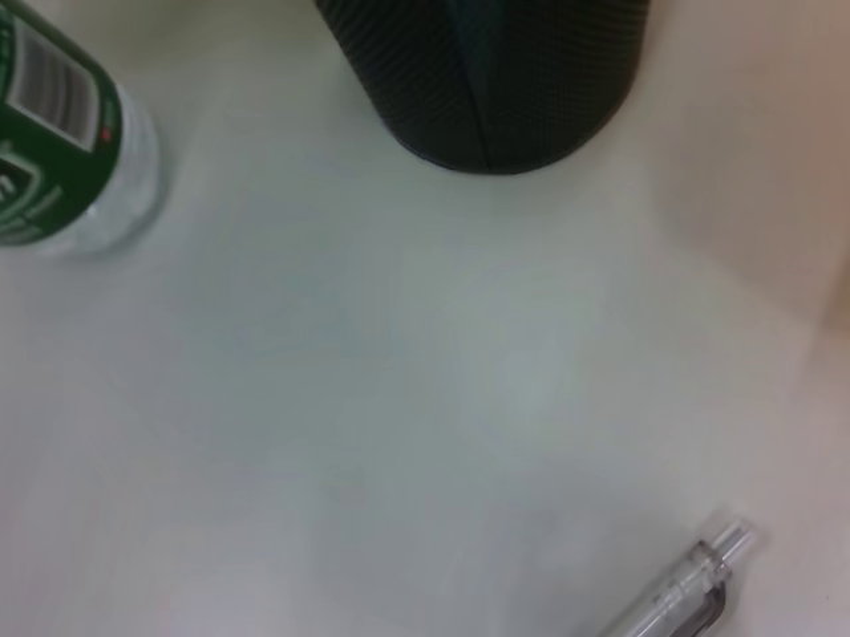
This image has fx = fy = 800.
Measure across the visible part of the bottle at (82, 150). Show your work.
True size ≈ 5.4 cm
Edge pixels: (82, 51), (82, 252)
Size in pixels = 252 − 51 = 201 px
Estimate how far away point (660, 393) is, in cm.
20.9
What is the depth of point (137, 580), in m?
0.22
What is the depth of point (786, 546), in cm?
19.9
